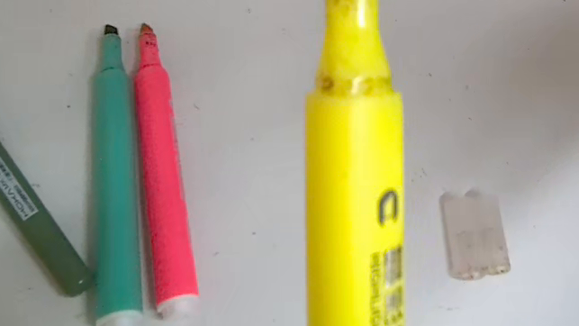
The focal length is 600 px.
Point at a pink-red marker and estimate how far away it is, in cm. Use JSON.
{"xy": [164, 187], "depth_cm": 23.5}
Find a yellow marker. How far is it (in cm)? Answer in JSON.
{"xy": [356, 105], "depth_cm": 7.6}
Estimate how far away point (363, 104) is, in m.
0.076
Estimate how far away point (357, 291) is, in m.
0.075
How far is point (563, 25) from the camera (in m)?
0.443
